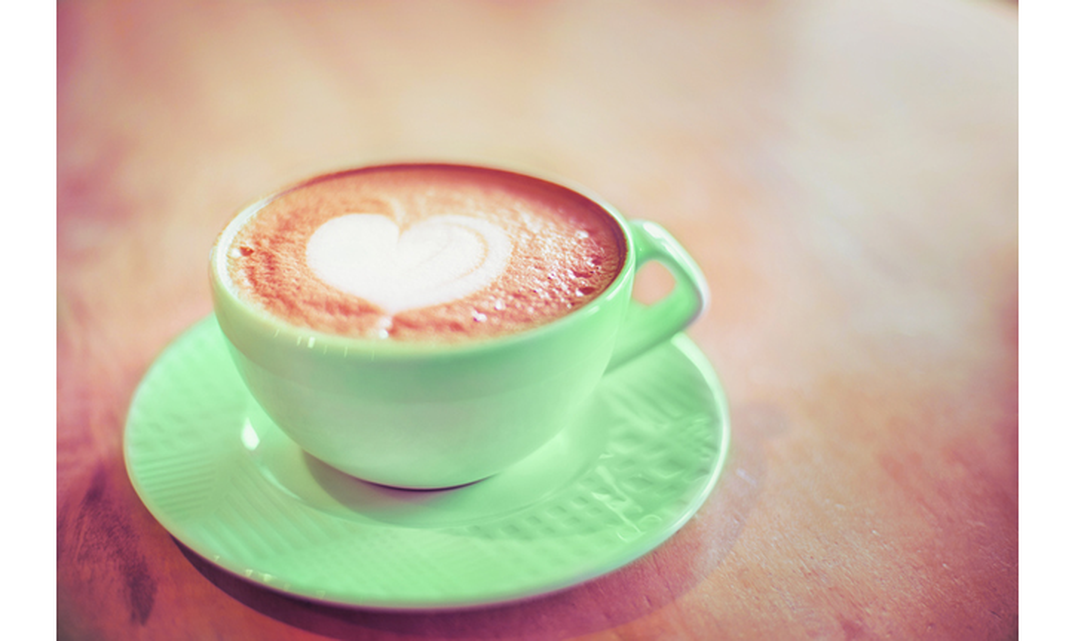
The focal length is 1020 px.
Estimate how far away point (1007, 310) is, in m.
0.364
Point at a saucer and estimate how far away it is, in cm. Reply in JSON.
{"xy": [422, 530], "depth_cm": 24.7}
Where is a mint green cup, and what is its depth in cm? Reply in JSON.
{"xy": [450, 382], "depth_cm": 22.9}
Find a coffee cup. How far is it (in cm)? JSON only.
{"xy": [437, 373], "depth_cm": 22.7}
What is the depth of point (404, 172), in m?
0.318
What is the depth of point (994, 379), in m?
0.327
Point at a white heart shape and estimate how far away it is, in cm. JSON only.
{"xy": [407, 258], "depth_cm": 27.1}
